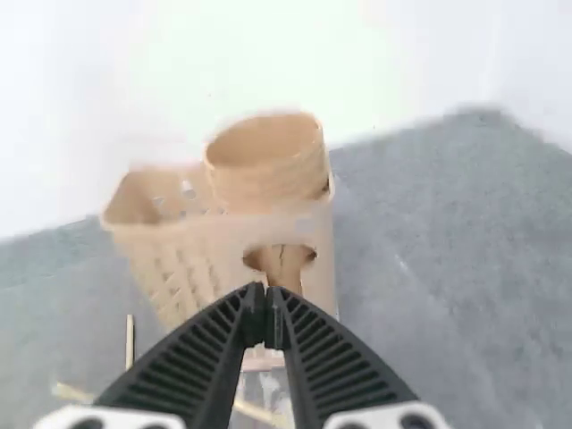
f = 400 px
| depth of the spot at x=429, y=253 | 40.1 cm |
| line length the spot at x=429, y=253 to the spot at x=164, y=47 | 37.2 cm |
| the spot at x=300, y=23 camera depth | 50.1 cm |
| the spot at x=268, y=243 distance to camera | 26.6 cm |
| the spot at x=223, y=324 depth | 10.7 cm |
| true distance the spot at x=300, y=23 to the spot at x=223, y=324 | 47.6 cm |
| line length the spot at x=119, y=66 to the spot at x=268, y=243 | 32.7 cm |
